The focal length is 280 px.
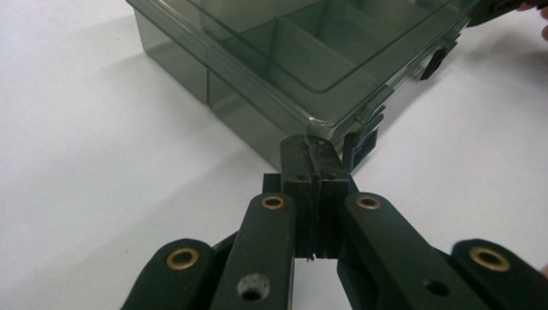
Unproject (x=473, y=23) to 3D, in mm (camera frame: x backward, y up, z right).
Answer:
(-218, 103, 157)

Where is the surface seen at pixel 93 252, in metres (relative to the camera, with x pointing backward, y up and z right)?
(-0.106, -0.037, -0.068)

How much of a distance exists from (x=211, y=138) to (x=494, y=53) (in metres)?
0.281

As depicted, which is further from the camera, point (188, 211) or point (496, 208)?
point (496, 208)

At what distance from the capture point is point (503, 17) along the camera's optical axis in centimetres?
31.2

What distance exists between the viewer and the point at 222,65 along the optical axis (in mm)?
118

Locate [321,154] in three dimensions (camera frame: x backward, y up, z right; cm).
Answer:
(-8.8, 0.0, 1.5)

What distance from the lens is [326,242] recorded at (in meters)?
0.079

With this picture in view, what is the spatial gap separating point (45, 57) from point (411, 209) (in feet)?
0.707

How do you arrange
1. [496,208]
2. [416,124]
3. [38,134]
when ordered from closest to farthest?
[38,134], [496,208], [416,124]

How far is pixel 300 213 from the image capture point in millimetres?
77

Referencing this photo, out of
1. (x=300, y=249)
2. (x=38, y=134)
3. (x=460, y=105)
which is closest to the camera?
(x=300, y=249)

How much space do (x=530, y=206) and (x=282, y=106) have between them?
162 mm

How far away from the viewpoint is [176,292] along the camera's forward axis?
0.049 meters

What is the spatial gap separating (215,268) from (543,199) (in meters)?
0.204

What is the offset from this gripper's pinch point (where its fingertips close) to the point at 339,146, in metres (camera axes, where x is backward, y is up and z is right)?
(-0.017, 0.006, 0.020)

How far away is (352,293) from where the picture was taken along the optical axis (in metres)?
0.070

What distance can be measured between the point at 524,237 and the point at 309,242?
0.142 metres

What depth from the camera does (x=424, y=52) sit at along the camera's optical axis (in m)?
0.157

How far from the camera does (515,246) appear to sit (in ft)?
0.471

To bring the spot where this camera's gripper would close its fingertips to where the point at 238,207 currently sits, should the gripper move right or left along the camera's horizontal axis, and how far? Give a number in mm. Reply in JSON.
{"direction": "left", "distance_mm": 26}

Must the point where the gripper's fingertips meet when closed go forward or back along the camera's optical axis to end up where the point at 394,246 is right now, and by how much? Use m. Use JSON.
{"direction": "back", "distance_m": 0.055}

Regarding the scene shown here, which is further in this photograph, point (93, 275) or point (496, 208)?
point (496, 208)

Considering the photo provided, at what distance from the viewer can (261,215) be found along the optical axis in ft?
0.219

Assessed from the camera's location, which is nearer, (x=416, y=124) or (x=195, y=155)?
(x=195, y=155)

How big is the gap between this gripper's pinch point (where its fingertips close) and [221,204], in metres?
0.042

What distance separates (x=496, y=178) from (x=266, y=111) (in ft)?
0.500
